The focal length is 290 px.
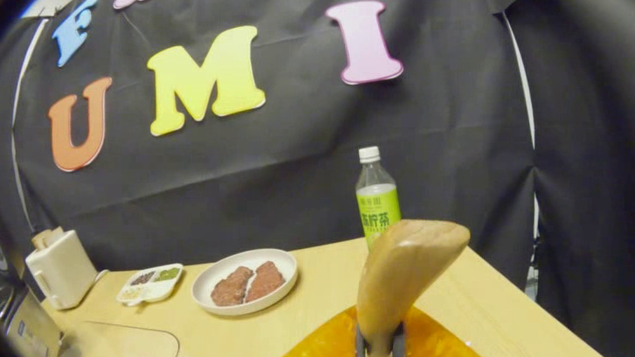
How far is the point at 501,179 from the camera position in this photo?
66.6 cm

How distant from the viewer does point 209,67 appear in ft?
2.281

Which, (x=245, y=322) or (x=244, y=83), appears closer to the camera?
(x=245, y=322)

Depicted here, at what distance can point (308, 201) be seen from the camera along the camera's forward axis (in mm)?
739

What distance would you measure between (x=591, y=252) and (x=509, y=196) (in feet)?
1.047

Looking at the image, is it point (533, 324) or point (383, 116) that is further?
point (383, 116)

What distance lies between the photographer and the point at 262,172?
0.727m

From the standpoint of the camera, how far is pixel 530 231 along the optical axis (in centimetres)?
69.7

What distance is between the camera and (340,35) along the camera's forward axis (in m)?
0.673

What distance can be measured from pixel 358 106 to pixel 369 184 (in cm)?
37.2

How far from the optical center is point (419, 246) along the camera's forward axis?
3.15 inches

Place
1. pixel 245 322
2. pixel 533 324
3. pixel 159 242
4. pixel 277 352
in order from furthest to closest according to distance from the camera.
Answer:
1. pixel 159 242
2. pixel 245 322
3. pixel 277 352
4. pixel 533 324

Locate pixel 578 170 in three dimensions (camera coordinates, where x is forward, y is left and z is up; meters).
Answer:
(0.465, -0.620, 0.036)

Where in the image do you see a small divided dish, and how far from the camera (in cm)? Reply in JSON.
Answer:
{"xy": [150, 283], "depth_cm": 49.5}

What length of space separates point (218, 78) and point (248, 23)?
20.3 centimetres

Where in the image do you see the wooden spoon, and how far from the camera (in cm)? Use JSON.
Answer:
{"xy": [401, 273], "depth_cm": 8.4}

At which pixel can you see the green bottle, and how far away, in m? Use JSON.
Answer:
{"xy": [378, 199], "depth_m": 0.387}

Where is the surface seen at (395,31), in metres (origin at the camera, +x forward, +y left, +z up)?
(0.655, -0.188, 0.460)

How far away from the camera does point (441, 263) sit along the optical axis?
80 mm

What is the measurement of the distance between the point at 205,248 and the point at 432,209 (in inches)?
25.60

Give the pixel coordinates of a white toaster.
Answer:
[60, 267]
